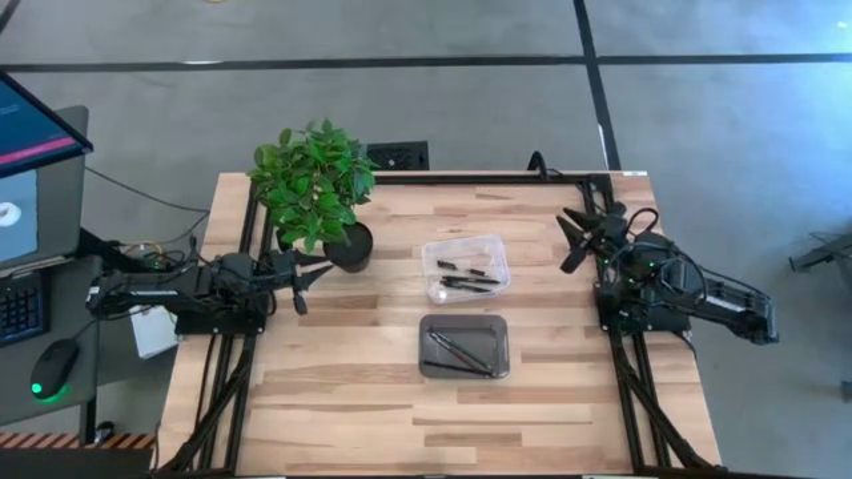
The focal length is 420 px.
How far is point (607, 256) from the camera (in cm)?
85.2
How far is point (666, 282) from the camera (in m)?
0.796
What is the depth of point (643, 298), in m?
0.893
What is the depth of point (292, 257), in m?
0.904
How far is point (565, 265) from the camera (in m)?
0.861
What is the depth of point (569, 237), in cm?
90.0
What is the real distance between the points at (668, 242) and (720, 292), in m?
0.175
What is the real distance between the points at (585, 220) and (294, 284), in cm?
62.3
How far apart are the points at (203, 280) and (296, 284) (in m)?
0.179
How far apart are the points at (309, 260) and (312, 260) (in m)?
0.006
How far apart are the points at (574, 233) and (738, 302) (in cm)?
33.3
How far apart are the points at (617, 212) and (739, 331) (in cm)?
36.7
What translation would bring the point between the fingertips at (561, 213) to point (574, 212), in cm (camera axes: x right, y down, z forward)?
2.5, -0.2, -1.0
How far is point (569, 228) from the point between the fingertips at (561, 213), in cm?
4.5
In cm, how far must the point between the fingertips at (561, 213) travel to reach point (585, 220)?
5.1
